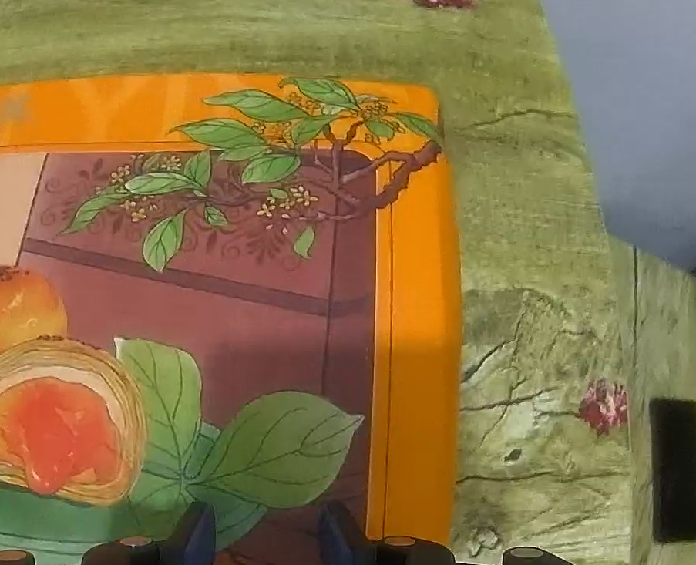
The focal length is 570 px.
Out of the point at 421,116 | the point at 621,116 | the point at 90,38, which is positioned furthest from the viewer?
the point at 621,116

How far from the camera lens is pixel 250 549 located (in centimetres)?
15.4

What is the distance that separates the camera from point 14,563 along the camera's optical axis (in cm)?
7.3

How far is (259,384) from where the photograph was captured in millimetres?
176

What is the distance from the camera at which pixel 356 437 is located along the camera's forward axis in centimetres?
17.1

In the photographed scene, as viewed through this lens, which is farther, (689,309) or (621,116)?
(689,309)

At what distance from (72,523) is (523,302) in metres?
0.209

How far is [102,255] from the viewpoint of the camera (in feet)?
0.631

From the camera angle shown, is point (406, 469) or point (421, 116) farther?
point (421, 116)

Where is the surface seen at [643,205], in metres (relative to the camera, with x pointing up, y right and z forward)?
(0.110, 0.379, 0.668)

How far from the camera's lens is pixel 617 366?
0.254 meters

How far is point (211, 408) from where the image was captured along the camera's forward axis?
0.565 ft

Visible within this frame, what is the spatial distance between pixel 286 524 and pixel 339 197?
11.2 cm

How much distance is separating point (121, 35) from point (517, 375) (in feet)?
0.968

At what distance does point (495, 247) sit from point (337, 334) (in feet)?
0.392

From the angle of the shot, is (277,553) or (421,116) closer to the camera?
(277,553)

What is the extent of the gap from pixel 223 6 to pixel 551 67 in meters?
0.206

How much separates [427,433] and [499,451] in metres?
0.074

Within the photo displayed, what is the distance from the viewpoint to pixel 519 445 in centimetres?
23.3

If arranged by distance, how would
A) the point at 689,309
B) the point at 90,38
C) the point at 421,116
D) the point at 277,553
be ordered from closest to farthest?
the point at 277,553 < the point at 421,116 < the point at 90,38 < the point at 689,309

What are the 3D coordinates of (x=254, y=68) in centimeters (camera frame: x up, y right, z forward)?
(12.2, -4.9, 30.7)

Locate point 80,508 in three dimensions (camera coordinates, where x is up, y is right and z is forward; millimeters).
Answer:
(-69, -82, 155)

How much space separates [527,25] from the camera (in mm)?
352
